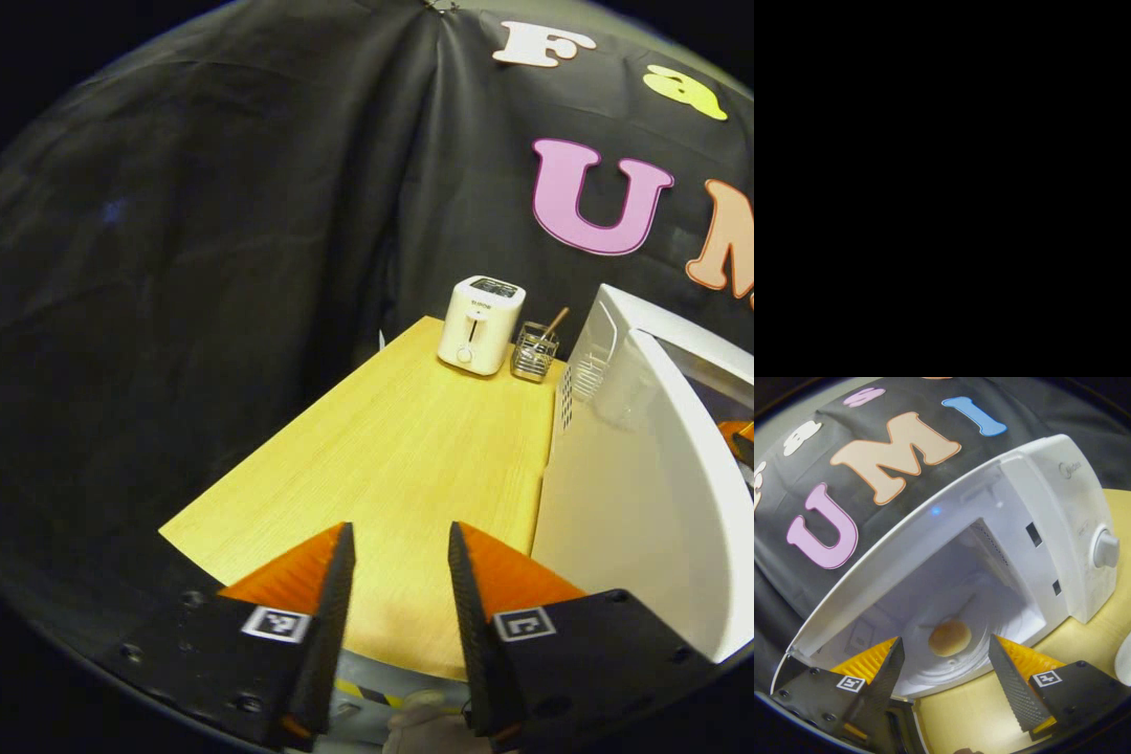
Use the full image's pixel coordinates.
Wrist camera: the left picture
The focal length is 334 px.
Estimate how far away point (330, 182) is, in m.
0.47
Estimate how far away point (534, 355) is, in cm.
62.7
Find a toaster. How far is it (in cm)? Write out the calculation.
Location: (481, 324)
Edges: (446, 314), (512, 334)
Size in pixels = √((512 - 446)² + (334 - 314)²) = 69 px
Physical size ≈ 12.4 cm
Distance from the camera = focal length · physical size / size in pixels = 334 · 12.4 / 69 = 60.0 cm
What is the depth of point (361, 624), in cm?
21.2
